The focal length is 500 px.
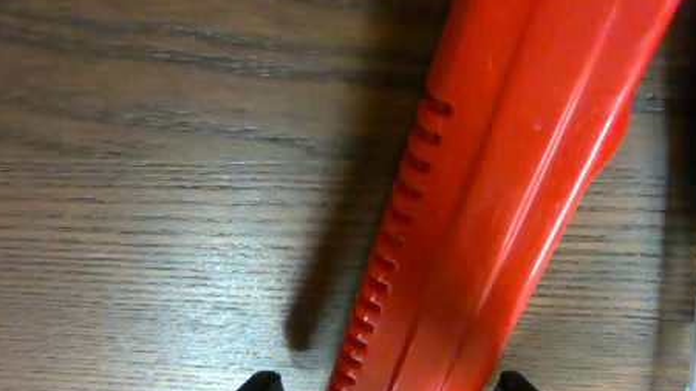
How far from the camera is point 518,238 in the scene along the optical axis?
6.7 cm

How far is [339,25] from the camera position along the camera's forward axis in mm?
70

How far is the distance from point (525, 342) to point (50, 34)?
0.306 ft

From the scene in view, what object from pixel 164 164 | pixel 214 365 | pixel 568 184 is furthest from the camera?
pixel 214 365

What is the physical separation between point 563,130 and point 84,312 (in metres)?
0.10

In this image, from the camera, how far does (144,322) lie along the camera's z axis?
10.5 centimetres

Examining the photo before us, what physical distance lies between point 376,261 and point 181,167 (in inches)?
1.41

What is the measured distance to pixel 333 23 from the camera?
70 millimetres

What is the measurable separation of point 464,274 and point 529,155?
0.02 metres

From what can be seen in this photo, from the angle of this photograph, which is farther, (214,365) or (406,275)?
(214,365)

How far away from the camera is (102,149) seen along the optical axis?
0.284 feet

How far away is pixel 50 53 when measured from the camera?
0.263 ft

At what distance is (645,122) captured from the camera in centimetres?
6.8

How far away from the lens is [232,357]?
4.17 inches

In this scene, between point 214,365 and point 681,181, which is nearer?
point 681,181

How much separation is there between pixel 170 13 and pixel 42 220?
0.160ft

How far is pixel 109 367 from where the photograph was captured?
114 mm

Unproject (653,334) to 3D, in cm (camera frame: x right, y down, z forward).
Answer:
(5.5, 2.5, 8.5)

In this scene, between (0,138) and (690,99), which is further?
(0,138)

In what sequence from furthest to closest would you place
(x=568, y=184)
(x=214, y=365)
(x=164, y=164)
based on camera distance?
1. (x=214, y=365)
2. (x=164, y=164)
3. (x=568, y=184)

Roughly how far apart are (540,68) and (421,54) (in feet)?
0.06

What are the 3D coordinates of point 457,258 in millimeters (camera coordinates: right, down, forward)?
(16, 9, 70)

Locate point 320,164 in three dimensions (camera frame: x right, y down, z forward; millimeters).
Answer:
(-4, -5, 81)
